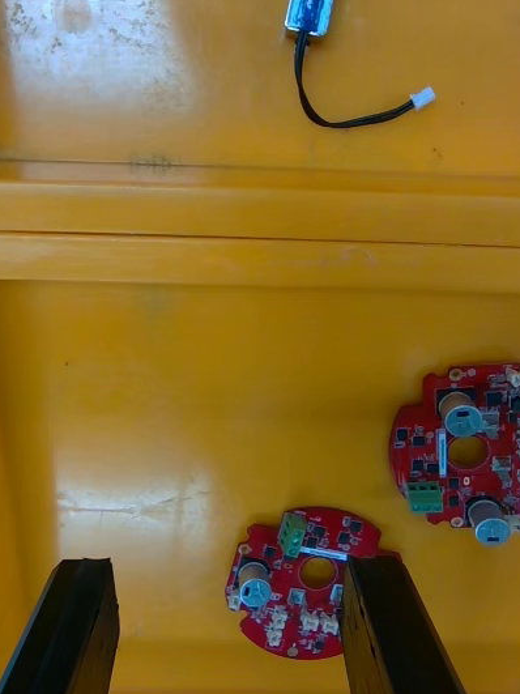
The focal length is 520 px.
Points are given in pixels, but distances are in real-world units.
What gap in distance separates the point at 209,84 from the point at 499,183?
0.129 meters

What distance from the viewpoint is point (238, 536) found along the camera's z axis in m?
0.280

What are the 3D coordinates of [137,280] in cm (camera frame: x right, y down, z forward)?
(-3.9, -2.1, 16.3)

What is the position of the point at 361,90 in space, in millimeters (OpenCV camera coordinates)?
(41, -103, 205)

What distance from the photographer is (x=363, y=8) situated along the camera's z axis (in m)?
0.195

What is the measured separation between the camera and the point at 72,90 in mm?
199

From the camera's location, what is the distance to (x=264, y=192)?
0.155 metres

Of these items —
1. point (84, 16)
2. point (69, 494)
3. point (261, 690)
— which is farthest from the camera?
point (261, 690)

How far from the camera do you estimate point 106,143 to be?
207 millimetres

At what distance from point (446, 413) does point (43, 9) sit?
0.236 metres

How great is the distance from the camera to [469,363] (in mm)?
250

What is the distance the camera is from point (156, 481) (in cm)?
26.6

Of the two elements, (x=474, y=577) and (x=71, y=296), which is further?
(x=474, y=577)

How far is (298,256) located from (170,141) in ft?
0.288

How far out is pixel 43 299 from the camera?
0.754 feet

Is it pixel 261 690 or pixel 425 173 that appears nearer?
pixel 425 173

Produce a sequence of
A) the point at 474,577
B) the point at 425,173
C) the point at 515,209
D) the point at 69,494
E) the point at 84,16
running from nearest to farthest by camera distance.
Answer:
1. the point at 515,209
2. the point at 84,16
3. the point at 425,173
4. the point at 69,494
5. the point at 474,577

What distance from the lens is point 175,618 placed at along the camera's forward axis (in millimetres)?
299

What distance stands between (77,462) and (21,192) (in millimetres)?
153

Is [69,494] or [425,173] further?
[69,494]

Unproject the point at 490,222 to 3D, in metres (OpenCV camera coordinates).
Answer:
(0.072, -0.039, 0.161)

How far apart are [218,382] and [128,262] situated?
100mm

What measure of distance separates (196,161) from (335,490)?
0.177 meters
